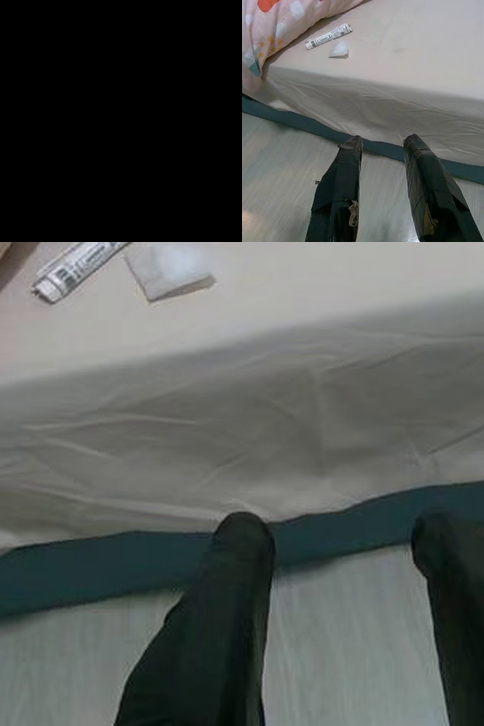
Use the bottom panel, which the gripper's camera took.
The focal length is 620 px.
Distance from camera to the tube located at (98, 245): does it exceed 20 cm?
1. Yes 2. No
1
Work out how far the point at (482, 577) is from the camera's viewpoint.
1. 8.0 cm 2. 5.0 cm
1
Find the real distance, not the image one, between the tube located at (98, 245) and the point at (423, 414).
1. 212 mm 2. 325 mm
2
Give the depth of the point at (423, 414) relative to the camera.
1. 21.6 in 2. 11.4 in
1
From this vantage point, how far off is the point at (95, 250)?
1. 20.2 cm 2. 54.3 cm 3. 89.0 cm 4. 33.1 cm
2
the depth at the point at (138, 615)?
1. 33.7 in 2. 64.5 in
1
